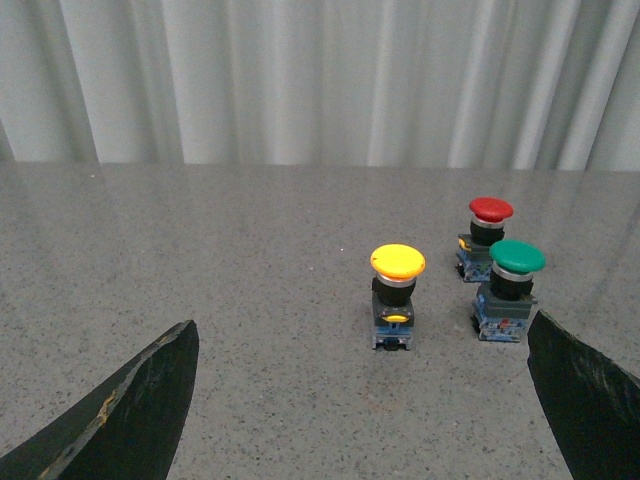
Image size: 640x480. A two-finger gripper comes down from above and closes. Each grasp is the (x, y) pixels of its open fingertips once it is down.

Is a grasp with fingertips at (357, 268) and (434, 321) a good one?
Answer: Yes

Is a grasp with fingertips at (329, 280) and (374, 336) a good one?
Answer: No

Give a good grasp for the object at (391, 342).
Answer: [[353, 286], [434, 297]]

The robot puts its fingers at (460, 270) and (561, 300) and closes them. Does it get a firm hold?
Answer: Yes

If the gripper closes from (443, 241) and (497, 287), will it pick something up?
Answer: No

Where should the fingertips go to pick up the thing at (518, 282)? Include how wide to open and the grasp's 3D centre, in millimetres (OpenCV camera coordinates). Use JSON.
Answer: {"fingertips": [[468, 274], [550, 297]], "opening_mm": 59, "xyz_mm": [144, 30, 303]}

